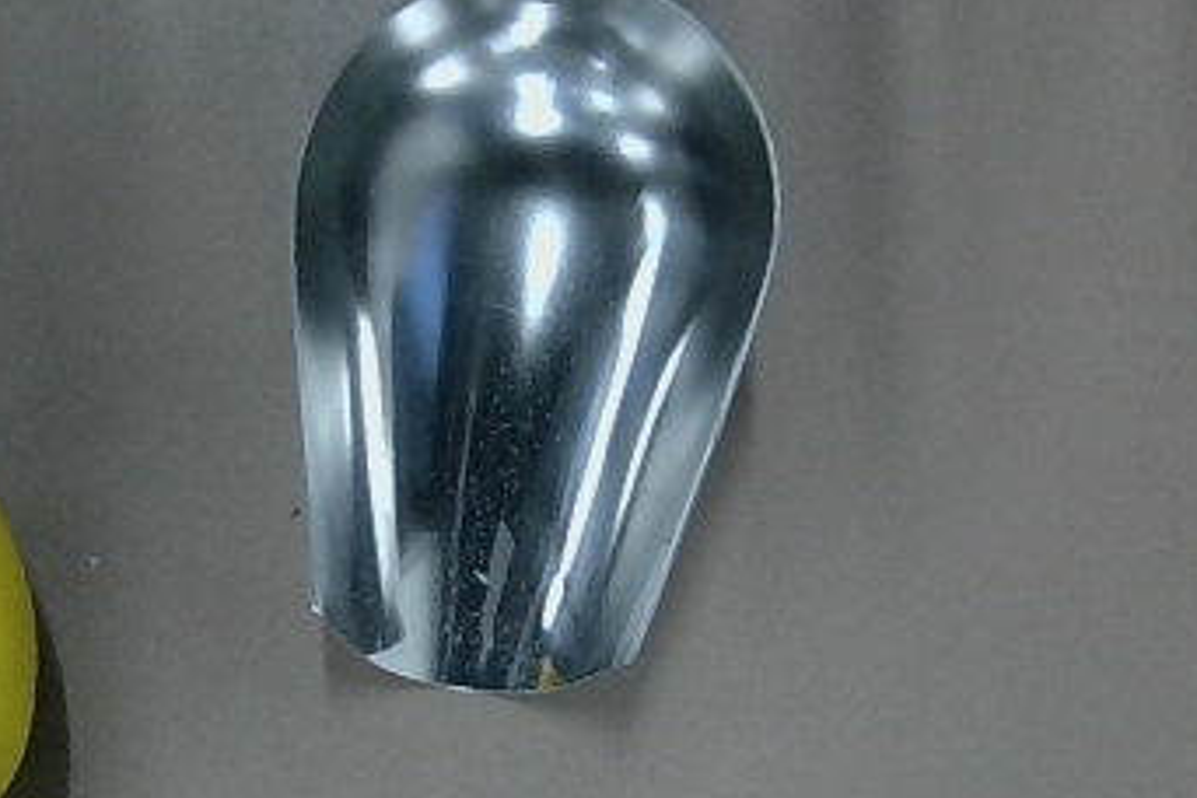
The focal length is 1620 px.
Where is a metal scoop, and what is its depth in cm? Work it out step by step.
Position in the image: (537, 379)
Edges: (295, 245), (775, 245)
Size in pixels = 775 − 295 = 480 px
True size ≈ 9.8 cm
Depth = focal length × true size / size in pixels = 1620 × 9.8 / 480 = 33.1 cm
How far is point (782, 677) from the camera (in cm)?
36.9
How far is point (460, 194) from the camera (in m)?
0.328
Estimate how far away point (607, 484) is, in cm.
34.3
